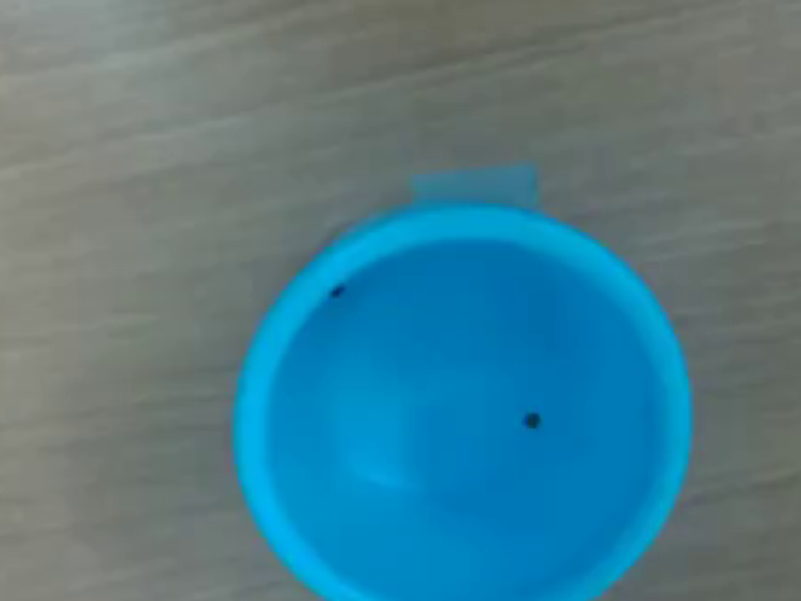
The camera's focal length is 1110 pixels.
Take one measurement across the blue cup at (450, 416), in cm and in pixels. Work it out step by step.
Physical size ≈ 9.9 cm
Endpoints: (237, 455), (685, 375)
Size in the image = √((685 − 237)² + (455 − 375)²) = 455 px
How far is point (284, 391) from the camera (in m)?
0.26
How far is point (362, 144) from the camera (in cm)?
29.4
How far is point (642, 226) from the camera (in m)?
0.30
